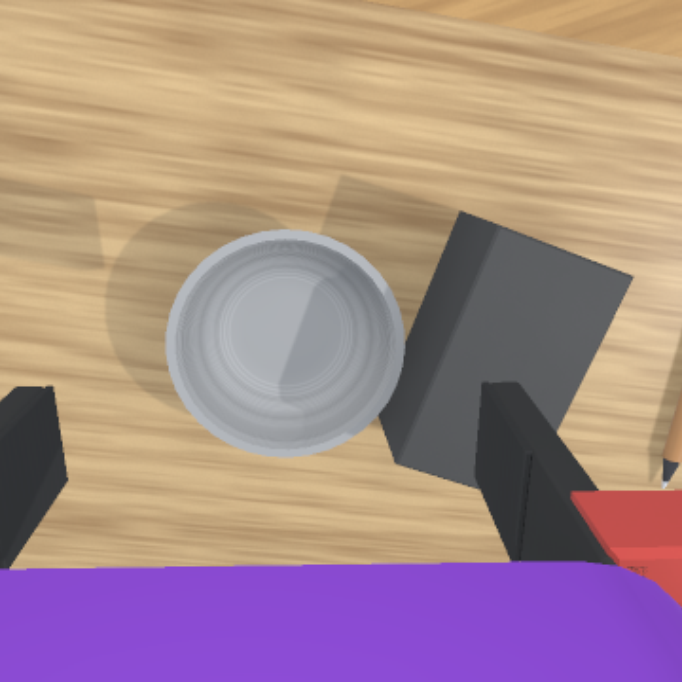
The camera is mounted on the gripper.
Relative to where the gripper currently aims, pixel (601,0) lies 0.10 m right and 0.10 m up.
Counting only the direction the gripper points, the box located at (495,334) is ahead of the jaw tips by 0.06 m.
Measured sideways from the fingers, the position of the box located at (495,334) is 0.06 m right.
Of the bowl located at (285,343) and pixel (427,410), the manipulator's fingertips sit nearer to pixel (427,410).
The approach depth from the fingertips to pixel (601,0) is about 0.11 m.
